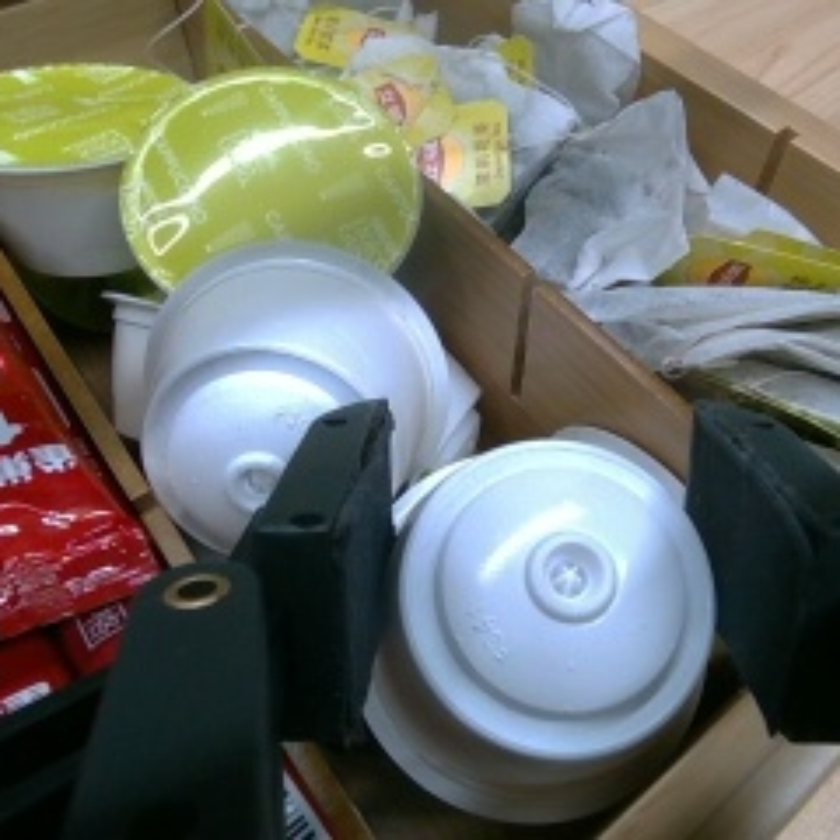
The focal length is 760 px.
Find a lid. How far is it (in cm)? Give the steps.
Location: (271, 159)
Opposite edges: (125, 184), (411, 161)
Size in the image = √((411 - 125)² + (184 - 161)²) = 287 px
Physical size ≈ 5.1 cm
Depth = focal length · physical size / size in the image = 760 · 5.1 / 287 = 13.5 cm
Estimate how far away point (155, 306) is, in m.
0.142
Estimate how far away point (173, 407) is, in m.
0.107
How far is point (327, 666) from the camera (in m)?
0.067
